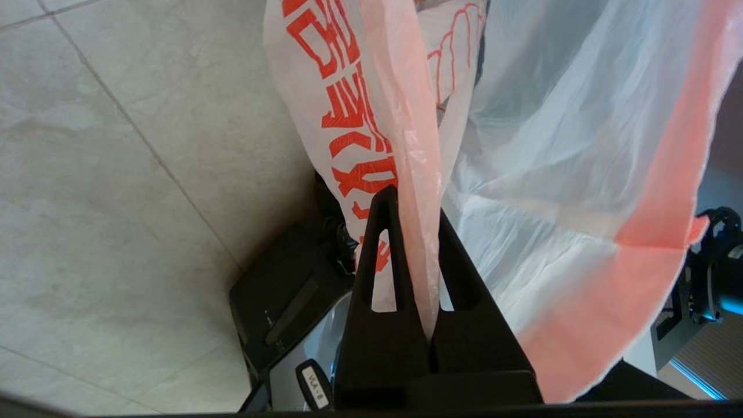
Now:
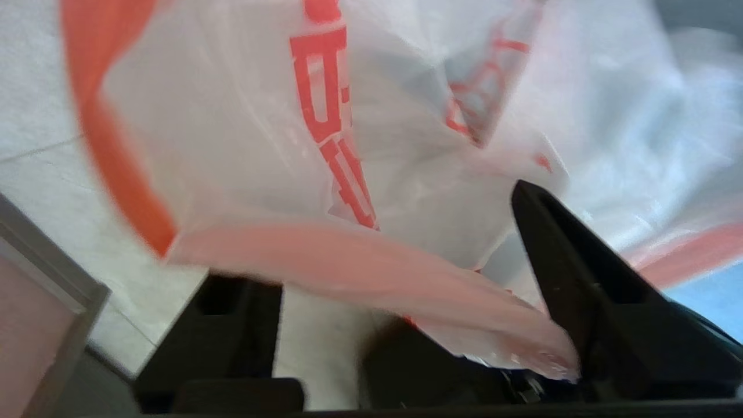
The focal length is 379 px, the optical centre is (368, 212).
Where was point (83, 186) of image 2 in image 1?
out of view
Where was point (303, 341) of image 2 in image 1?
[167, 293]
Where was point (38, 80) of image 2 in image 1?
out of view
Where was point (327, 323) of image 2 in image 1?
[186, 269]
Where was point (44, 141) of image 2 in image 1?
out of view
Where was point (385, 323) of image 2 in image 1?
[246, 257]
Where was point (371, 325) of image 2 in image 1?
[232, 262]
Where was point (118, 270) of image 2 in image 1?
out of view
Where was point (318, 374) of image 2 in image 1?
[193, 321]
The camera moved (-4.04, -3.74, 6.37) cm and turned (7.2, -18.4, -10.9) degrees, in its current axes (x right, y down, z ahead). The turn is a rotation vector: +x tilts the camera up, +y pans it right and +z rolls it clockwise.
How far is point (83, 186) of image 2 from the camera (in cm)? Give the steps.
Match in image 1: out of view, so can't triangulate
Depth ≈ 38.5 cm
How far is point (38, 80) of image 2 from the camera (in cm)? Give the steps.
Match in image 1: out of view, so can't triangulate
Depth ≈ 32.8 cm
